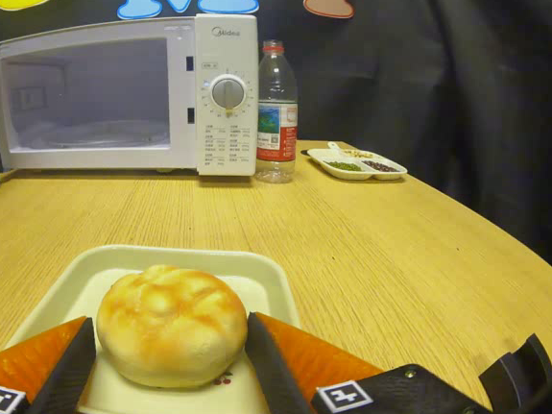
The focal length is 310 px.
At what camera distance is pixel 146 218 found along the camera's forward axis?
11.31 inches

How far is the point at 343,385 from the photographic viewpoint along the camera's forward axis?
0.08m

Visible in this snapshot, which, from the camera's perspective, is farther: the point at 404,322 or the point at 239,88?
the point at 239,88

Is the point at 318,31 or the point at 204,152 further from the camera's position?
the point at 318,31

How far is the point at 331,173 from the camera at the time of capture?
1.550ft

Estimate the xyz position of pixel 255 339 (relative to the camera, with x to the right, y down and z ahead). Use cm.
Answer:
(-0.5, 6.9, 13.2)

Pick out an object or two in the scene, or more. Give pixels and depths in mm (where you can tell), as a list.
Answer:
- small divided dish [358,164]: 507 mm
- wooden worktop [395,254]: 273 mm
- pale tray [260,278]: 213 mm
- microwave [126,95]: 360 mm
- water bottle [276,112]

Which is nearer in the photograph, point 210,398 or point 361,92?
point 210,398

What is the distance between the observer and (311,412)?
7.3cm

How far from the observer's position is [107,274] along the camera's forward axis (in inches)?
7.60

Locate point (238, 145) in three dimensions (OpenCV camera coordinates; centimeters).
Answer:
(-4.3, -8.4, 37.0)

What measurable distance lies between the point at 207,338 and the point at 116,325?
0.04 metres

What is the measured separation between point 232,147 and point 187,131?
0.07m

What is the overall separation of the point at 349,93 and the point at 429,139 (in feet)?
0.86

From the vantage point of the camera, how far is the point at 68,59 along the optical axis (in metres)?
0.30

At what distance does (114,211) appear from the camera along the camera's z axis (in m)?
0.29

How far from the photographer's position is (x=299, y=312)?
0.19 metres

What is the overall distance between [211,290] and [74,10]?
2.683ft
